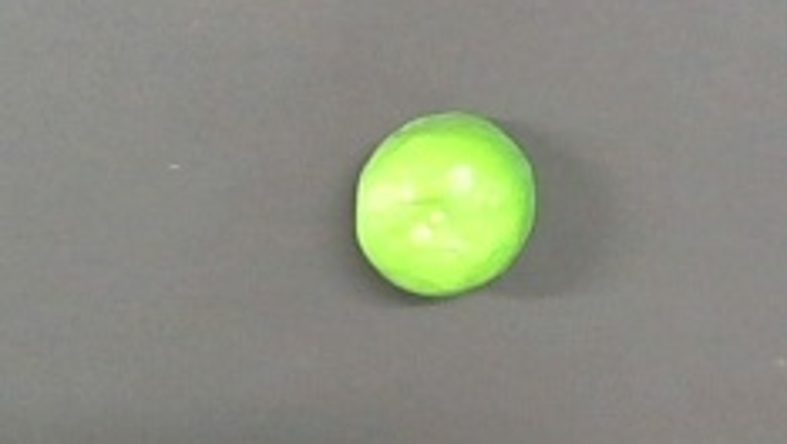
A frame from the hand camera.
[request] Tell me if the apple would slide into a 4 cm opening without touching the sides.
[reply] No.
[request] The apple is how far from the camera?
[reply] Around 52.7 cm.
